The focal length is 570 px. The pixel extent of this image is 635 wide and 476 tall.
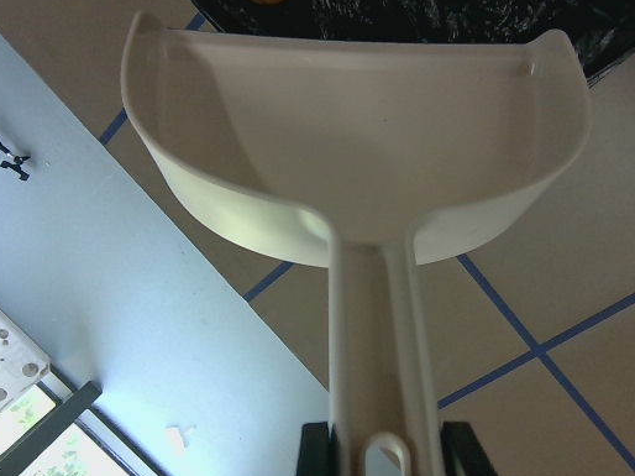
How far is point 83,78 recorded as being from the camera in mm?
632

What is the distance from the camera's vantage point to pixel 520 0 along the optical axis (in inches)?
18.19

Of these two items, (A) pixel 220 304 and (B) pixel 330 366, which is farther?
(A) pixel 220 304

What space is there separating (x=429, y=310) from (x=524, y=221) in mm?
139

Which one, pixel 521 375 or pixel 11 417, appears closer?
pixel 521 375

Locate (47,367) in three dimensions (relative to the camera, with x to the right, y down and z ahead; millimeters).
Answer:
(-927, 447, 1996)

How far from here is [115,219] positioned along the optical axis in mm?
1671

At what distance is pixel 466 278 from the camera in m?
0.585

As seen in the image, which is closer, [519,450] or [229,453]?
[519,450]

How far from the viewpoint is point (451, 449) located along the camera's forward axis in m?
0.132

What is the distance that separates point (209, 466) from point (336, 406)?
6.465 ft

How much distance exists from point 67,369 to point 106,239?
566mm

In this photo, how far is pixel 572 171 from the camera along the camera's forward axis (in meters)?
0.515

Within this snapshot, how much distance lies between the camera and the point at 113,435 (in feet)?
6.655

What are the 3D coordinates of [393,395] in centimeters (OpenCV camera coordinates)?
(2.0, 4.2, 15.1)

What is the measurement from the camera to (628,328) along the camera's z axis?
0.552 metres

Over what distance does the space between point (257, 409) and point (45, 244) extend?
828mm

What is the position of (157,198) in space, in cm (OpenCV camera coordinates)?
(-18.1, -4.5, 66.0)

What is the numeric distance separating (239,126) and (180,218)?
0.432m

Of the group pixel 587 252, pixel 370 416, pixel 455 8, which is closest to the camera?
pixel 370 416

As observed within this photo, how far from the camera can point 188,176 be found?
197 millimetres

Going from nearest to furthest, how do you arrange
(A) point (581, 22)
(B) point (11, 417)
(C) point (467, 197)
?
(C) point (467, 197)
(A) point (581, 22)
(B) point (11, 417)

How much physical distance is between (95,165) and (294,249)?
61.03 inches
